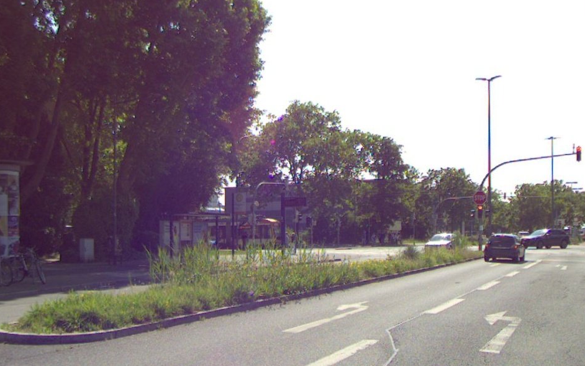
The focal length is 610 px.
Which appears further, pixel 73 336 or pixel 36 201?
pixel 36 201

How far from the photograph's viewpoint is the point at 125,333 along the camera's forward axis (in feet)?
26.3

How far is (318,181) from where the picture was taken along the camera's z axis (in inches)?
3151

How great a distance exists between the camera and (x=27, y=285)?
52.6ft

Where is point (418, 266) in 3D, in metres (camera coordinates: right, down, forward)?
(4.71, 3.04, 23.03)

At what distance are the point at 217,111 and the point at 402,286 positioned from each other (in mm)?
22320

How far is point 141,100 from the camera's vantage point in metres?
34.1

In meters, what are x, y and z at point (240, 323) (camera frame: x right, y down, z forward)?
(-0.79, 2.02, 9.03)

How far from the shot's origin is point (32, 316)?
8335mm

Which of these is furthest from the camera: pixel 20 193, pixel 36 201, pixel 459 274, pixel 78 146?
pixel 78 146

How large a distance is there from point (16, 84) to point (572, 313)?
63.1 ft

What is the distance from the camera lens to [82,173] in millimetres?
41172

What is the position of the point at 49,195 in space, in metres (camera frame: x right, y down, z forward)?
(-13.61, 0.68, 33.63)

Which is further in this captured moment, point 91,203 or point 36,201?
point 36,201

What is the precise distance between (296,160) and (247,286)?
6825 cm

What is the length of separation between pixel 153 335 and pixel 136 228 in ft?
110

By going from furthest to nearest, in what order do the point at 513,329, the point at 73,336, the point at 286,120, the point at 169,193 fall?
the point at 286,120, the point at 169,193, the point at 513,329, the point at 73,336

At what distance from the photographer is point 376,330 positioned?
886cm

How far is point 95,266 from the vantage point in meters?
23.4

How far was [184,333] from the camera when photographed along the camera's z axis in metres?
8.08

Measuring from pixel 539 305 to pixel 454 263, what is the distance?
535 inches

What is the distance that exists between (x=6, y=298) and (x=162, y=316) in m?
6.38

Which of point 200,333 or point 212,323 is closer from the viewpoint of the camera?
point 200,333
